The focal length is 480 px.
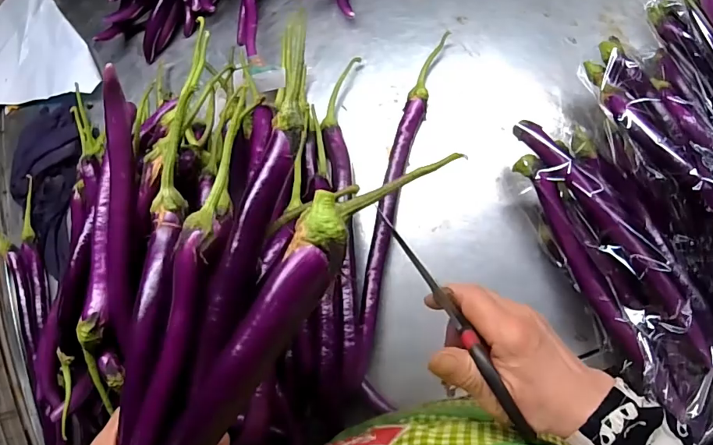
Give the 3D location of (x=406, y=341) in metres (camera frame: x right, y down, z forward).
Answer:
(0.058, 0.134, 0.532)

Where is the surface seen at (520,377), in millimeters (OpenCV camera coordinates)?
(106, 95, 282)

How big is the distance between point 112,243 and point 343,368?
0.836 ft

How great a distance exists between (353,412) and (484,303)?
23.4cm

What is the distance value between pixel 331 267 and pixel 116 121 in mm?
244

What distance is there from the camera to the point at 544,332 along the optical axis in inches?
11.90

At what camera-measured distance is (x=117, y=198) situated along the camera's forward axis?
0.38 m

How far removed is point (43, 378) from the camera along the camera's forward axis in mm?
416

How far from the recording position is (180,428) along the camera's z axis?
0.25 m

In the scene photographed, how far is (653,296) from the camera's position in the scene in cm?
39.4

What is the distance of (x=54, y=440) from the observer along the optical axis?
53.8cm

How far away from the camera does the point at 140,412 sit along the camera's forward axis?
0.899 ft

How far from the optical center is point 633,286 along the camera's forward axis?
0.42 meters

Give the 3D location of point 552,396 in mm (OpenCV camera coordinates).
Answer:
(129, 108, 279)

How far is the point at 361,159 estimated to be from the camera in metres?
0.58
